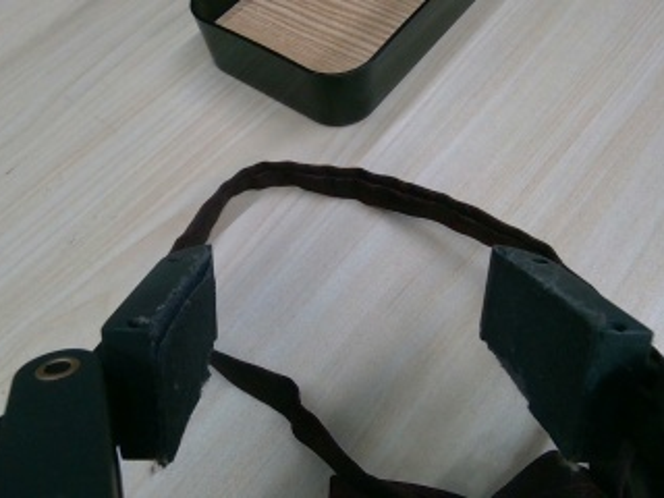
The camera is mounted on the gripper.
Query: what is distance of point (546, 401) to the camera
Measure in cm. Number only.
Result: 8.4
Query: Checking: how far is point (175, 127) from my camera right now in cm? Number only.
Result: 21.0
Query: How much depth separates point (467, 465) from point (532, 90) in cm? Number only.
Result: 6.3
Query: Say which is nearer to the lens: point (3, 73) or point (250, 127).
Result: point (250, 127)
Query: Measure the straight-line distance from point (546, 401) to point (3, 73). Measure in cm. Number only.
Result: 29.7
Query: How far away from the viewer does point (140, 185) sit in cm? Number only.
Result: 19.6
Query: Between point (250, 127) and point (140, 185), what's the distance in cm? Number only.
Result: 5.6
